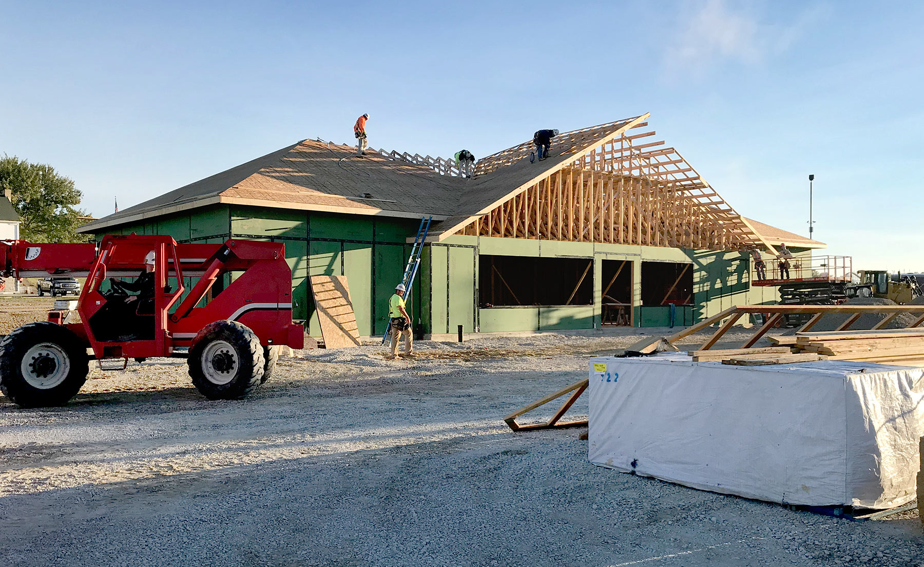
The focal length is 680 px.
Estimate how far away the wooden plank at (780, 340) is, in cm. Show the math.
Edge pixels: (767, 339), (796, 341)
Real size ≈ 29.6 cm
Size in pixels = √((796 - 767)² + (341 - 339)²) = 29 px
Distance = focal length · real size / size in pixels = 680 · 29.6 / 29 = 694.1 cm
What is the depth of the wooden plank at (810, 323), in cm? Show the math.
Edge pixels: (798, 333), (822, 312)
Real size ≈ 36.8 cm
Size in pixels = √((822 - 798)² + (333 - 312)²) = 32 px
Distance = focal length · real size / size in pixels = 680 · 36.8 / 32 = 782.0 cm
